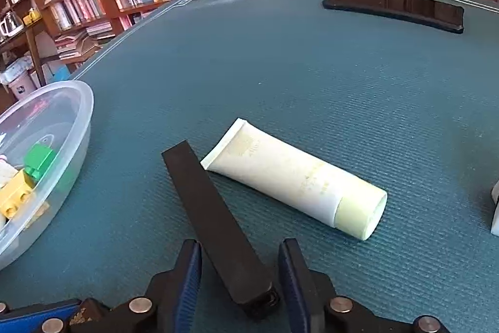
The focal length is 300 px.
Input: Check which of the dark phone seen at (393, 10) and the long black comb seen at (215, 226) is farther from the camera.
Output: That's the dark phone.
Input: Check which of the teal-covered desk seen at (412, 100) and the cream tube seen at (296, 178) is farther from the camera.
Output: That's the teal-covered desk.
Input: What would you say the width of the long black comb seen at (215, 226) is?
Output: Roughly 1.7 cm.
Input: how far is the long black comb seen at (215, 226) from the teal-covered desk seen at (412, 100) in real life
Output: My estimate is 15.2 cm.
